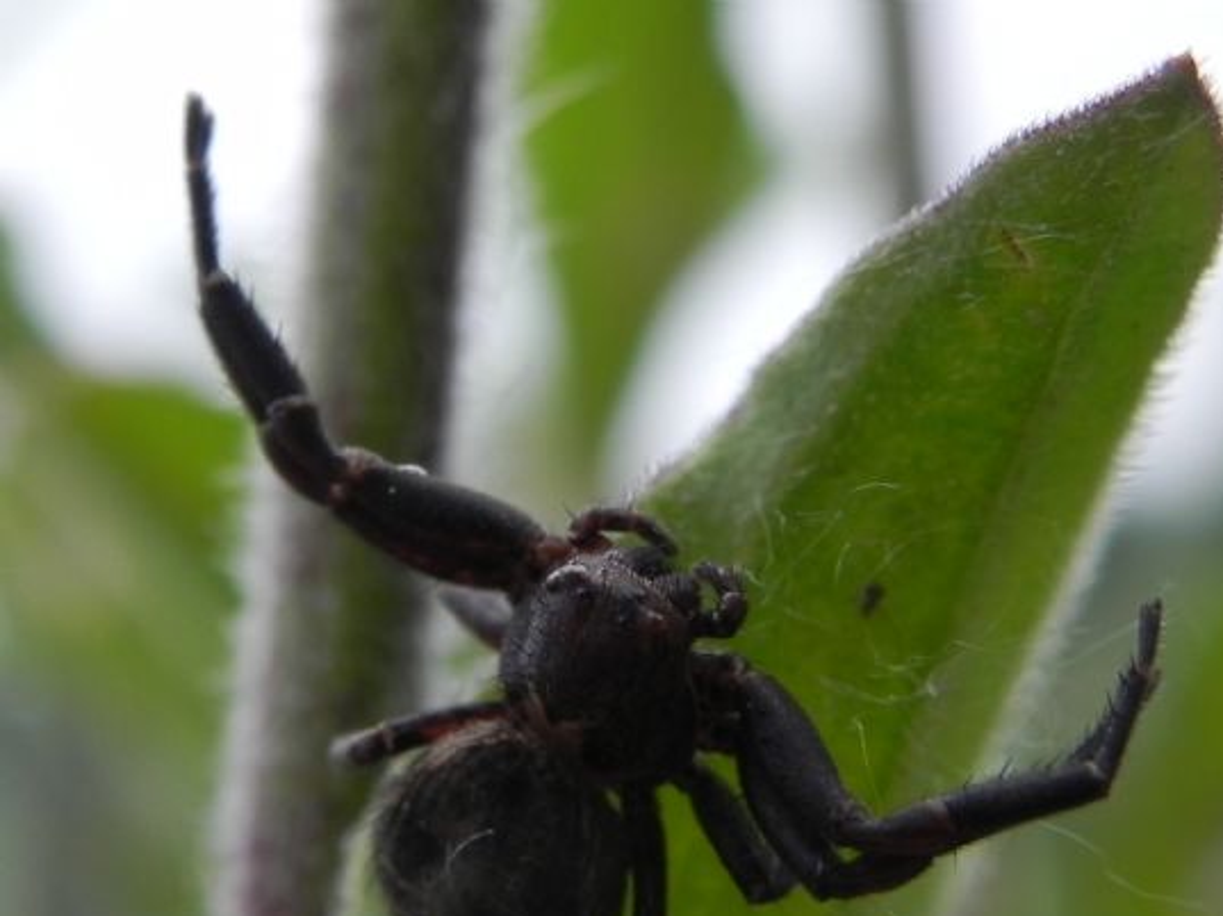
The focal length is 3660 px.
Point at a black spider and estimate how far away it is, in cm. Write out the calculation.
Pixel: (591, 714)
Opposite edges: (201, 311), (871, 892)
Size in pixels = sqrt((871 - 201)^2 + (892 - 311)^2) = 887 px
True size ≈ 1.5 cm
Depth = focal length * true size / size in pixels = 3660 * 1.5 / 887 = 6.2 cm
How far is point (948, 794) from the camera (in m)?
0.060
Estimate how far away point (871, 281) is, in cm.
5.5
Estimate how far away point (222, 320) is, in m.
0.063
